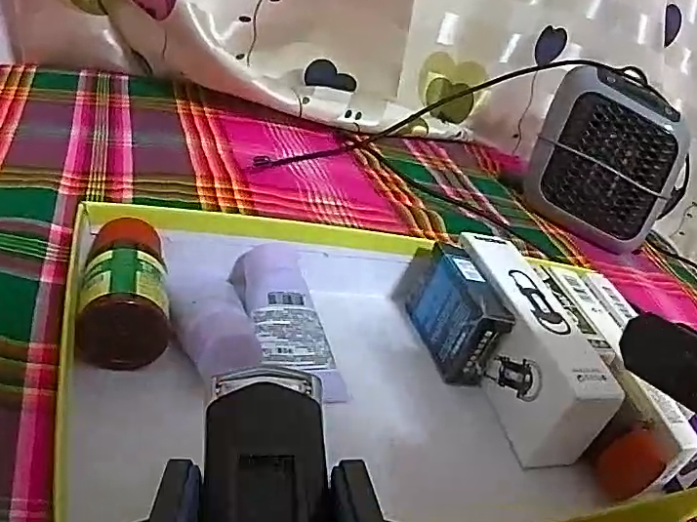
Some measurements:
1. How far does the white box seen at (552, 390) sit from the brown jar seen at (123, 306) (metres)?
0.15m
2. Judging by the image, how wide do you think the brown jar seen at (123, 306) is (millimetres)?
29mm
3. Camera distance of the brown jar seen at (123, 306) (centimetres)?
19cm
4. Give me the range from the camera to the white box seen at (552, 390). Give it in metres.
0.20m
